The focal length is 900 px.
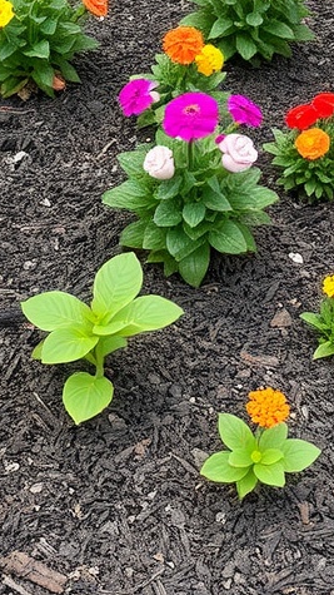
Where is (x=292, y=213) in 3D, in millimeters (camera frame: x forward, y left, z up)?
(3098, -421, 283)

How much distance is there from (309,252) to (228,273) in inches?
11.7

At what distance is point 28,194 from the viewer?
308 cm

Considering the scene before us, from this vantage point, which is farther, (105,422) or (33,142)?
(33,142)

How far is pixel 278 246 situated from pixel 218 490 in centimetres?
98

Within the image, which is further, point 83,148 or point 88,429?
point 83,148

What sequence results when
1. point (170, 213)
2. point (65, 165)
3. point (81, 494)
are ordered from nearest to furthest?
point (81, 494) → point (170, 213) → point (65, 165)

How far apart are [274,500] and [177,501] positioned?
0.25m

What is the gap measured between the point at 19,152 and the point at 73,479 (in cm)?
144

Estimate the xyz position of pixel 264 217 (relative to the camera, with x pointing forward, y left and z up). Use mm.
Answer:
(2849, -303, 249)

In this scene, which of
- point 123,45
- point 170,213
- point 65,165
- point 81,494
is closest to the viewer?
point 81,494

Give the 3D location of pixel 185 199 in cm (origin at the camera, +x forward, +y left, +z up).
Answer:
(269, -5, 29)

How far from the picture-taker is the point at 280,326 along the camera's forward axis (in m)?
2.71

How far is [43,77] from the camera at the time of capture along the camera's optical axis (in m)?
3.41

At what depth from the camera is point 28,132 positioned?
131 inches

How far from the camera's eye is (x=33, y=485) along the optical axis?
2249mm

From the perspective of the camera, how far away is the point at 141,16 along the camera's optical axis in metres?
3.99

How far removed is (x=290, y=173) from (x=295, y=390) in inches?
34.5

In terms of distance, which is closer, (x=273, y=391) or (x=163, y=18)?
(x=273, y=391)

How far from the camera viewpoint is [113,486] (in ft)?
7.42

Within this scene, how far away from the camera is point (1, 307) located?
8.80 ft

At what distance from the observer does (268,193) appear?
2.78 m

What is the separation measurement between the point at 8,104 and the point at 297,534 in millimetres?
2060
